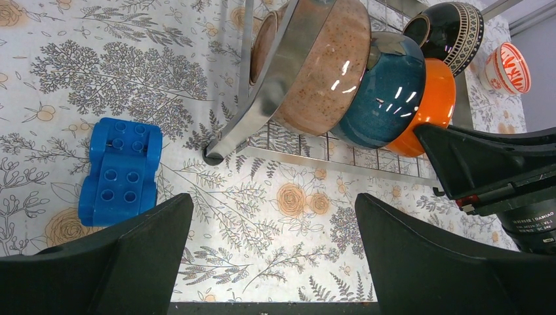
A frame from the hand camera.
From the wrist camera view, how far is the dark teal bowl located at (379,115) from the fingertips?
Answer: Approximately 15.3 centimeters.
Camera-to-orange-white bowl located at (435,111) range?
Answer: Approximately 28.2 centimeters.
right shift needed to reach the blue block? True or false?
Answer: False.
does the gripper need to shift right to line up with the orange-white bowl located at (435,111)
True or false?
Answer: True.
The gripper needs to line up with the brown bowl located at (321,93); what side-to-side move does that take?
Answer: Right 3.4 centimeters.
